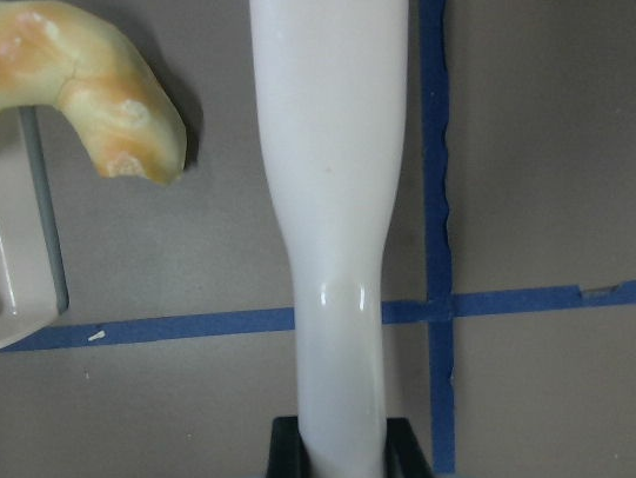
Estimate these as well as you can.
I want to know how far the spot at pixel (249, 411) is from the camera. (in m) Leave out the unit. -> 0.234
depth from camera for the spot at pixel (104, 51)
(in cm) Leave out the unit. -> 17.7
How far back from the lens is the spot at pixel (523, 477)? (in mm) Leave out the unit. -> 241
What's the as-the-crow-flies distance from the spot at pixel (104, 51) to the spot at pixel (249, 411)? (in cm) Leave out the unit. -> 15.3
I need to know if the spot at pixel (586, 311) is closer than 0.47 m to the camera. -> yep
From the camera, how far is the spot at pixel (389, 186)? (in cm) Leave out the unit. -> 15.0
